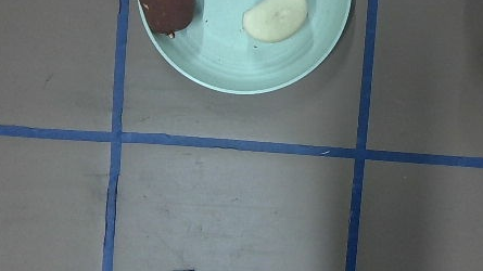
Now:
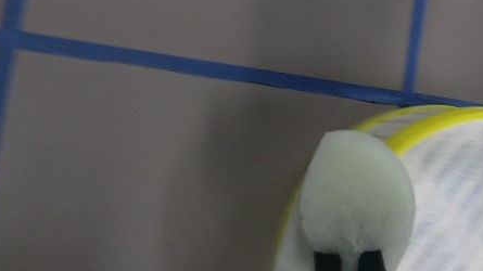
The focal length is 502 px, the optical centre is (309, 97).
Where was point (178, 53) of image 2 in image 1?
out of view
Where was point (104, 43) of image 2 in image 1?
out of view
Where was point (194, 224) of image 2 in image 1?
[481, 12]
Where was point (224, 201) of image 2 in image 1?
out of view
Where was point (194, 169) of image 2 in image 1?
out of view
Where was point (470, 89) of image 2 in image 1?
out of view
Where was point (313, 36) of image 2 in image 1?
out of view
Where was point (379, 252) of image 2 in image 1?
on the gripper
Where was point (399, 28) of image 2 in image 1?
out of view
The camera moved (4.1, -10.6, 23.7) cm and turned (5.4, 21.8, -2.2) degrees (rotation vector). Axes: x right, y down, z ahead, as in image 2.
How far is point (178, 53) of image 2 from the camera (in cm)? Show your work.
In image 1: out of view, so can't triangulate
Estimated depth ≈ 29.3 cm
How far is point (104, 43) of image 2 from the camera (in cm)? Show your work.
In image 1: out of view, so can't triangulate
Estimated depth ≈ 27.7 cm
